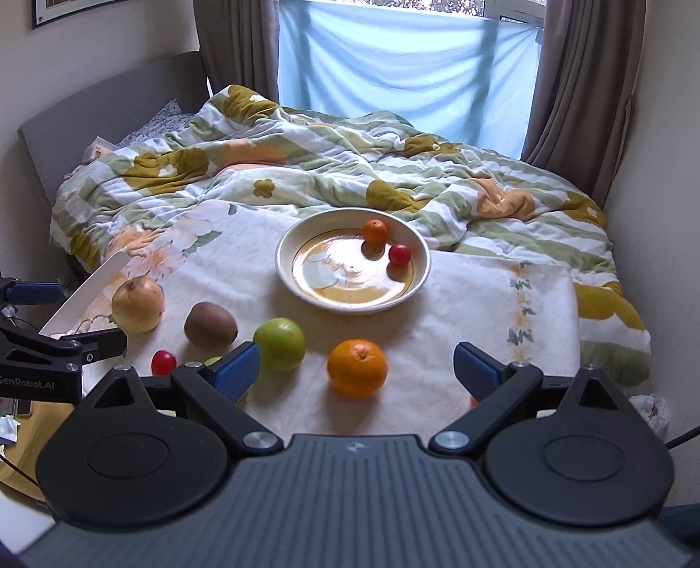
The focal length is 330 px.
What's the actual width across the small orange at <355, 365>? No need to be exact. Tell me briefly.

Approximately 6 centimetres.

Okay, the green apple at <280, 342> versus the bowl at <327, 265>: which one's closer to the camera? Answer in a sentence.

The green apple is closer.

